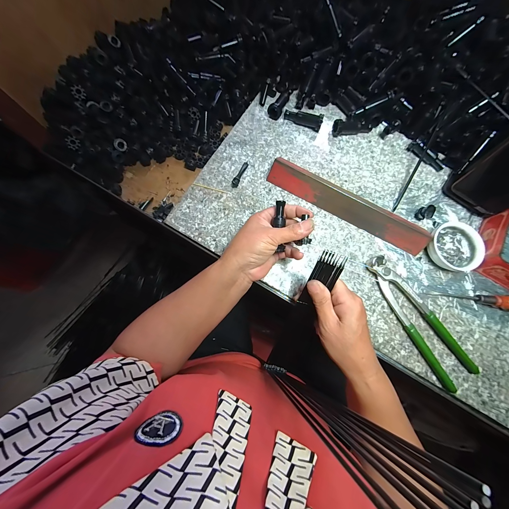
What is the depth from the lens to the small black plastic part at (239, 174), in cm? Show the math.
Edges: (246, 161), (232, 188)
Real size across the line of sight ≈ 4.8 cm
Size in pixels = √((246 − 232)² + (188 − 161)²) = 30 px
Focal length ≈ 220 px
Depth = focal length × real size ÷ size in pixels = 220 × 4.8 ÷ 30 = 35.2 cm
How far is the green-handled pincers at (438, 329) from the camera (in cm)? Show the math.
Edges: (376, 256), (472, 373)
Real size across the line of sight ≈ 21.4 cm
Size in pixels = √((472 − 376)² + (373 − 256)²) = 151 px
Depth = focal length × real size ÷ size in pixels = 220 × 21.4 ÷ 151 = 31.2 cm
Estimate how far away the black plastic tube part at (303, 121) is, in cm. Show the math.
Edges: (285, 110), (321, 124)
Real size across the line of sight ≈ 6.6 cm
Size in pixels = √((321 − 285)² + (124 − 110)²) = 39 px
Depth = focal length × real size ÷ size in pixels = 220 × 6.6 ÷ 39 = 37.2 cm
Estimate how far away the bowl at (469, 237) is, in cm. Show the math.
Edges: (426, 248), (485, 248)
Real size across the line of sight ≈ 8.8 cm
Size in pixels = 485 − 426 = 59 px
Depth = focal length × real size ÷ size in pixels = 220 × 8.8 ÷ 59 = 32.8 cm
